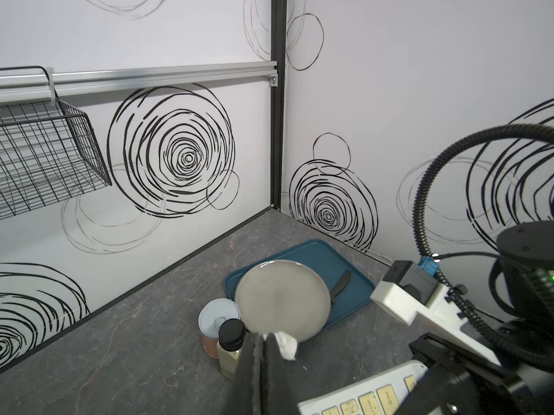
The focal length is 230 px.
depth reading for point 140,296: 517 millimetres.
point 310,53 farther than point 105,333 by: 178 millimetres.
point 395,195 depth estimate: 606 millimetres.
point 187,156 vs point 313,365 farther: Point 187,156.
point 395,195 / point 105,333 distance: 714 millimetres.
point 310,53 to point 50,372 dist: 852 millimetres.
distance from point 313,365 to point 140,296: 402 millimetres.
